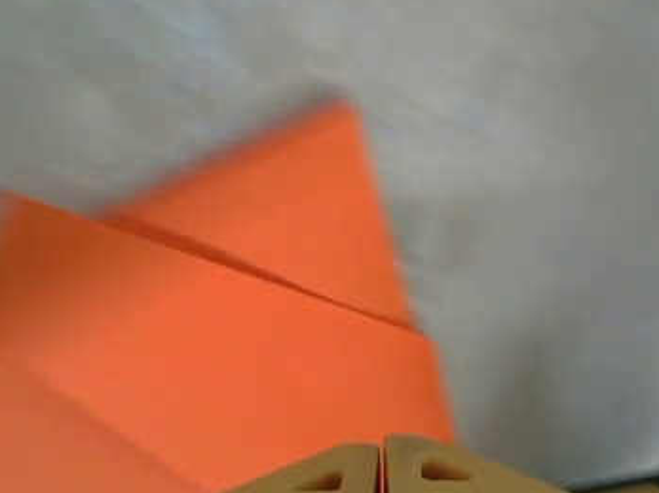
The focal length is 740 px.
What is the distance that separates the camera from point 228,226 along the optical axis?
0.449 ft

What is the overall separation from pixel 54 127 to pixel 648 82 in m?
0.166

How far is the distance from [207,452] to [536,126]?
109mm

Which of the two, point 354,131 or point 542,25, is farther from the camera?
point 542,25

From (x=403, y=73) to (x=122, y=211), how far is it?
0.065 meters

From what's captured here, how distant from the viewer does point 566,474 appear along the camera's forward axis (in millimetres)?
219

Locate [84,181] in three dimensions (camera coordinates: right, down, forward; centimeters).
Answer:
(-3.9, -1.1, 12.0)

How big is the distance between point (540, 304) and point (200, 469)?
10.0cm

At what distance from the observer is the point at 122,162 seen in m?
0.123

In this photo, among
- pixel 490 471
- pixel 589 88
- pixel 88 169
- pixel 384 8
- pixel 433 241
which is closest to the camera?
pixel 490 471

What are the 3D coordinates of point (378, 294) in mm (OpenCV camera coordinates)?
(11, 10, 161)

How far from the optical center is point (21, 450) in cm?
12.3

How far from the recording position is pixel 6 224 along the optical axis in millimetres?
115

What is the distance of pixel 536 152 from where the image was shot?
0.184 metres

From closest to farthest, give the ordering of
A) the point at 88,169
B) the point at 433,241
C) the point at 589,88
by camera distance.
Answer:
the point at 88,169 → the point at 433,241 → the point at 589,88

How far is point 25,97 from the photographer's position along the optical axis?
11.2cm

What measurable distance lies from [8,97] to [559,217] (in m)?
0.138

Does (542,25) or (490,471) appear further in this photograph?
(542,25)

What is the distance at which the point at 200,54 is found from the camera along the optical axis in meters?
0.127

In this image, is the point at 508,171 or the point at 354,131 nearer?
the point at 354,131

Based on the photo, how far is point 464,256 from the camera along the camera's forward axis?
17.5cm

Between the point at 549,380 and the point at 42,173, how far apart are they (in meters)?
0.146

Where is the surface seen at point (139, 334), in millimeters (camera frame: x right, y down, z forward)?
(-33, 15, 131)
